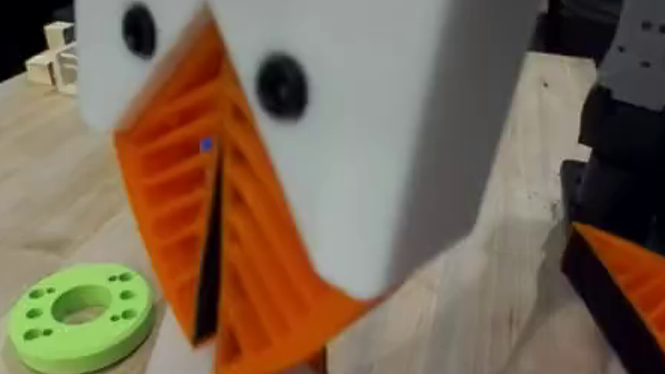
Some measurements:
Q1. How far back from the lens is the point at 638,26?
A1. About 384 mm from the camera.

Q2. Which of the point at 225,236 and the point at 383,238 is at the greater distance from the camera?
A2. That's the point at 225,236.

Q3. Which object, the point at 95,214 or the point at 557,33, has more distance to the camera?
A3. The point at 557,33 is deeper.

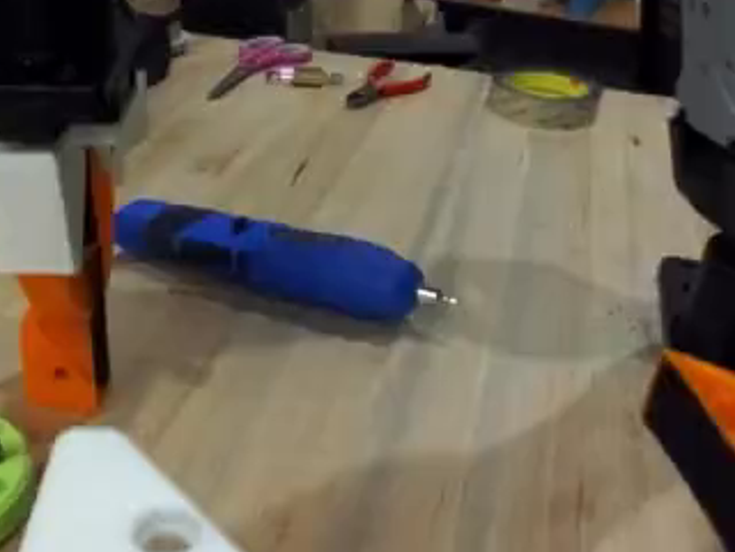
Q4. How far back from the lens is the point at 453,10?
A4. About 2011 mm from the camera.

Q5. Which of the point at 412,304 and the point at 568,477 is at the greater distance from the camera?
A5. That's the point at 412,304.

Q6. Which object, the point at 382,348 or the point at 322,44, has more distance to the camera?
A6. The point at 322,44 is deeper.

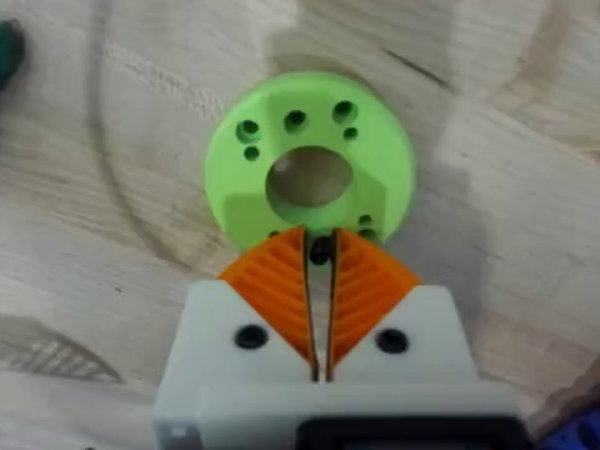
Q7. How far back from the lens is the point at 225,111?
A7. About 194 mm from the camera.

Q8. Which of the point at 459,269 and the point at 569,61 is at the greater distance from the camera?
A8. That's the point at 459,269.

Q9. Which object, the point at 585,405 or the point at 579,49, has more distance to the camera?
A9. The point at 585,405 is deeper.

